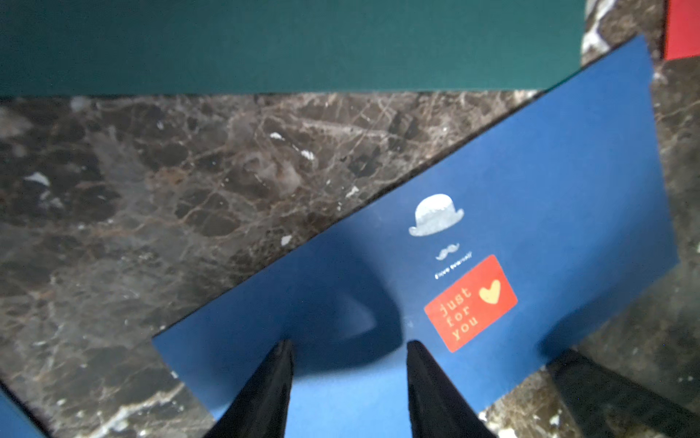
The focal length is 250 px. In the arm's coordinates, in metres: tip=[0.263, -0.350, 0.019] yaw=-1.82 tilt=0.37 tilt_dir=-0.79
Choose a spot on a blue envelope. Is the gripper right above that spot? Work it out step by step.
Blue envelope: pixel (548, 196)
Where the gripper would land: (342, 345)
Gap right in the image: about 0.089 m
Gap up in the image: about 0.055 m
Image right, in the arm's axes = (cos(yaw), sin(yaw)) = (cos(-1.82), sin(-1.82)) = (-0.247, -0.969)
Image up, in the arm's axes = (-sin(yaw), cos(yaw)) = (0.969, -0.247)
Move = gap right * image right + gap up * image up = 0.089 * (-0.247, -0.969) + 0.055 * (0.969, -0.247) = (0.031, -0.100) m
New position = tip + move = (0.263, -0.350) + (0.031, -0.100) = (0.294, -0.450) m
Length of the move = sqrt(0.031^2 + (-0.100)^2) = 0.105 m
Lined up (within 0.02 m)? 0.105 >= 0.02, so no
